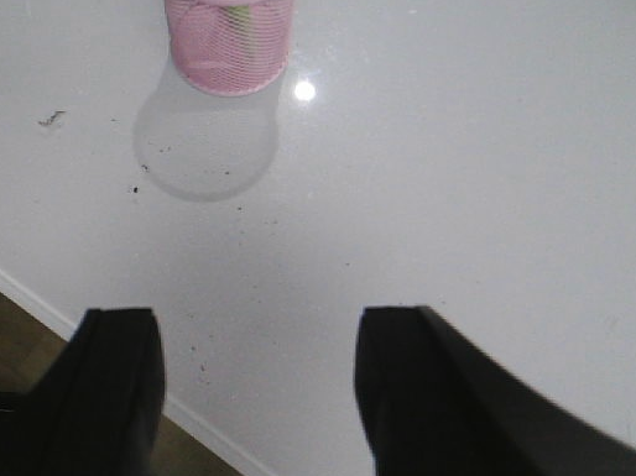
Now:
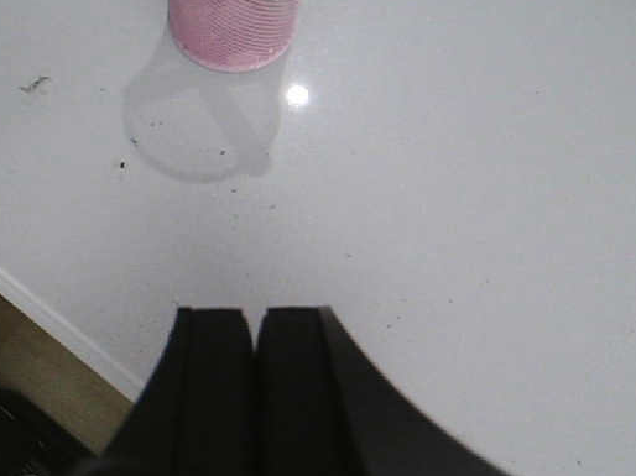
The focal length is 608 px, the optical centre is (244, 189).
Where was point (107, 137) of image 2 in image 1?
[119, 164]
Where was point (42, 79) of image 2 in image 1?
[58, 113]
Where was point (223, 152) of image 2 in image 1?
[227, 172]
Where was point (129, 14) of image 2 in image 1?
[134, 46]
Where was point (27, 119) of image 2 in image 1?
[46, 151]
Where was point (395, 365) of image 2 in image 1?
hidden
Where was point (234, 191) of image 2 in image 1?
[239, 208]
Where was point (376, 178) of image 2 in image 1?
[371, 190]
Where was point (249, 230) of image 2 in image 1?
[254, 245]
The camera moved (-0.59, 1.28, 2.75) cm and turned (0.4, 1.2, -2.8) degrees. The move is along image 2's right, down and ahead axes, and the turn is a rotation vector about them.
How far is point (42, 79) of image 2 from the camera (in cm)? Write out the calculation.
Match in image 1: (58, 113)
Lens distortion: small
Without the rotation = (58, 113) rotated by (-0.4, -1.2, 2.8) degrees = (48, 107)
Parallax in y = 107 - 79 = 28 px
Pixels from centre = 107 - 189 = -82 px
Depth = (focal length × move down - pixels from centre × move ahead) / parallax = (608 × 1.28 - (-82) × 2.75) / 28 = (778.24 - (-225.5)) / 28 = 1003.74 / 28 = 35.8 cm
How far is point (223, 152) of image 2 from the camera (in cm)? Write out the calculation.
Match in image 1: (227, 172)
Lens distortion: small
Without the rotation = (227, 172) rotated by (-0.4, -1.2, 2.8) degrees = (215, 175)
Parallax in y = 175 - 152 = 23 px
Pixels from centre = 175 - 189 = -14 px
Depth = (focal length × move down - pixels from centre × move ahead) / parallax = (608 × 1.28 - (-14) × 2.75) / 23 = (778.24 - (-38.5)) / 23 = 816.74 / 23 = 35.5 cm
